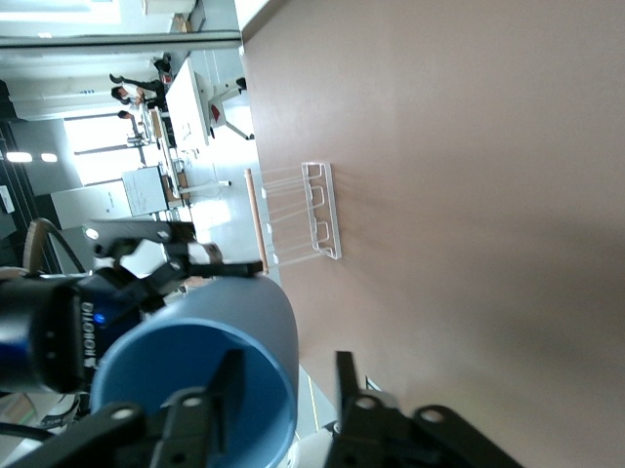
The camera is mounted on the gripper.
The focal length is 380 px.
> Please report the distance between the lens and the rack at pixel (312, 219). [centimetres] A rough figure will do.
99
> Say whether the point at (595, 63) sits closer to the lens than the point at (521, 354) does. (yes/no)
yes
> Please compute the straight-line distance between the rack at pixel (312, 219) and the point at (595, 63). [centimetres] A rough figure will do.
71
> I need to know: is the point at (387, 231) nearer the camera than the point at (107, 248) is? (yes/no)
no
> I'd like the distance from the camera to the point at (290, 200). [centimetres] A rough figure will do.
111
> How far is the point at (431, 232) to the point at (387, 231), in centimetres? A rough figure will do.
12
